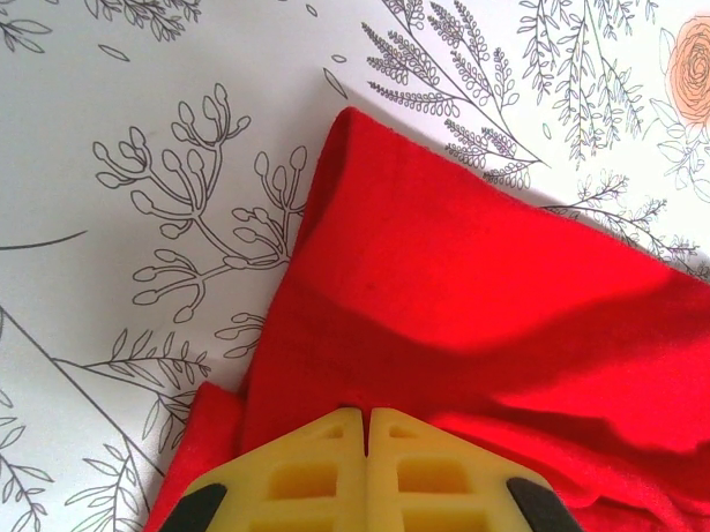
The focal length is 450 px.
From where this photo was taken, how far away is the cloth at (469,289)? About 13.0cm.
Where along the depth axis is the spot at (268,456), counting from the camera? About 7.2cm.
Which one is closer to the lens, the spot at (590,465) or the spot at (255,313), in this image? The spot at (255,313).
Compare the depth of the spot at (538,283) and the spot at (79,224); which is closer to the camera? The spot at (79,224).
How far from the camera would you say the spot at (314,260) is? About 11.2cm.
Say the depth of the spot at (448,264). About 12.5cm.
